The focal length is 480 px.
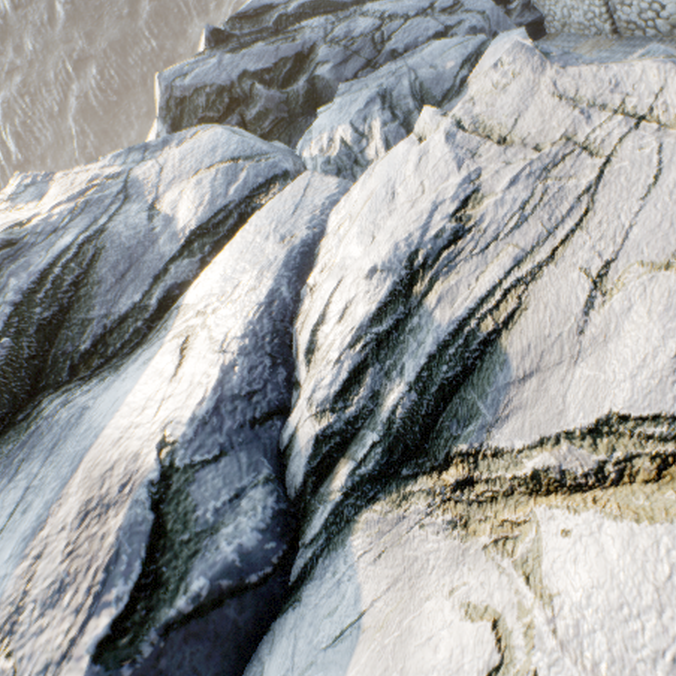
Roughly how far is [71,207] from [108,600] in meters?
10.1

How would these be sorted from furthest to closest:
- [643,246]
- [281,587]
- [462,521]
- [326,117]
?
1. [326,117]
2. [281,587]
3. [462,521]
4. [643,246]

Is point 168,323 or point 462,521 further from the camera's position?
point 168,323

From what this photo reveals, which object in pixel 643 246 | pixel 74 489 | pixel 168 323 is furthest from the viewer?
pixel 168 323

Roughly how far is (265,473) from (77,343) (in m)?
5.90

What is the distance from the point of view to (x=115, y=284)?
9301 mm

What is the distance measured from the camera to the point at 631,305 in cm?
263

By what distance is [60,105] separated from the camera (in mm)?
77748

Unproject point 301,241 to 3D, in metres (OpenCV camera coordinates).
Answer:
(-0.45, -1.25, 6.32)

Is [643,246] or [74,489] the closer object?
[643,246]

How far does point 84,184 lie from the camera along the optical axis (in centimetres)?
1254

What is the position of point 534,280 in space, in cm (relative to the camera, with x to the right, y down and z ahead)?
(137, -40, 322)

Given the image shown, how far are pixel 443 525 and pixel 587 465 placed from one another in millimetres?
1025

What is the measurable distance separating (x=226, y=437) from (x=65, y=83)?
92663 millimetres

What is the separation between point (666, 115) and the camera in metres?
3.01

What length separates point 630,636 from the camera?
1.87 m

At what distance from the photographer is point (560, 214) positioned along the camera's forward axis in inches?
129

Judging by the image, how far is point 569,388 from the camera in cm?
274

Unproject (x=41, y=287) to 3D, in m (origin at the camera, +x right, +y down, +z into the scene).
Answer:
(-5.37, -0.90, 9.28)

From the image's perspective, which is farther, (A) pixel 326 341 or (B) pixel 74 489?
(B) pixel 74 489

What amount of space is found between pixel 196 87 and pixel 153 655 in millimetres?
17529

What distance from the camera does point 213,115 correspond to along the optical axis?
56.9 ft

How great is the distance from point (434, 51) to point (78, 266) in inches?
383
